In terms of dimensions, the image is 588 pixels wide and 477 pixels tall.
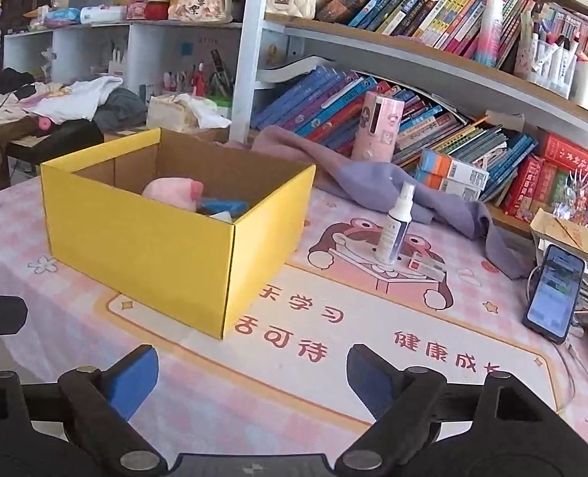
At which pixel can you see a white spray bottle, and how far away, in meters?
(394, 227), 0.495 meters

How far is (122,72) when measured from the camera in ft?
3.250

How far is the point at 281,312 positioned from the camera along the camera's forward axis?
38.7 centimetres

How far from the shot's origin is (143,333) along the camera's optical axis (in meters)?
0.317

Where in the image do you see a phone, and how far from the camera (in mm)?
[555,290], 463 mm

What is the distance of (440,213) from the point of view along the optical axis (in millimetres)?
682

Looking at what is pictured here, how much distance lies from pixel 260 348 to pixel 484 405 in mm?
282

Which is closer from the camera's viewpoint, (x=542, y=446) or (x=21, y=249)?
(x=542, y=446)

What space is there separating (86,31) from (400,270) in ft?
4.377

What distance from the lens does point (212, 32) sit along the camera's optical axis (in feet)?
3.467

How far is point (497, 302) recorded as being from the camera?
49.1cm

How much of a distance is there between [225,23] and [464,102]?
1.994 ft

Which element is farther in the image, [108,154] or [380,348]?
[108,154]

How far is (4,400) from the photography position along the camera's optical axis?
0.058 metres

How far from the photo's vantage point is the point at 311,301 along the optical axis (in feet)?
1.350

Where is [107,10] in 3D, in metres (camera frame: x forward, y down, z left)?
(0.928, -0.733, 0.556)

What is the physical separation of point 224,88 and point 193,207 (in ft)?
2.172

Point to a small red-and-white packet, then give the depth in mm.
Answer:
(427, 265), 540 mm

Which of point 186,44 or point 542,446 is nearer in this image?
point 542,446

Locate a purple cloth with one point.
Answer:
(440, 197)

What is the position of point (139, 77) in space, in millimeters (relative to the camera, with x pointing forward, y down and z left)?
(986, -487, 445)
